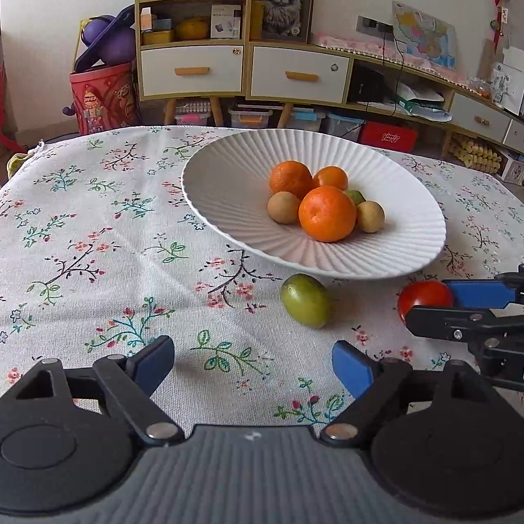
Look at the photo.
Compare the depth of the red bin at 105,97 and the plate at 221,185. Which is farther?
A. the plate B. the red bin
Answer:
B.
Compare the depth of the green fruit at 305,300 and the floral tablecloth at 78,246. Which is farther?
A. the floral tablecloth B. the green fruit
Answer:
A.
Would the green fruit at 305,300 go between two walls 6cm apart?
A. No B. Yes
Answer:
B.
